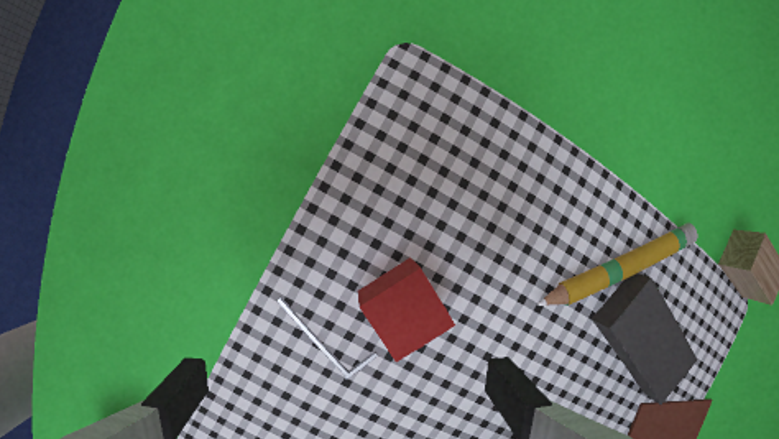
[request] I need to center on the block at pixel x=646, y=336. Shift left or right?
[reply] Right
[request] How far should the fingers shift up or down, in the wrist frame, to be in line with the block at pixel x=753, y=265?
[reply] 0.021 m up
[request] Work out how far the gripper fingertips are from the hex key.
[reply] 0.074 m
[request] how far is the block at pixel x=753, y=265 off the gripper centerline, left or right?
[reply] 0.252 m right
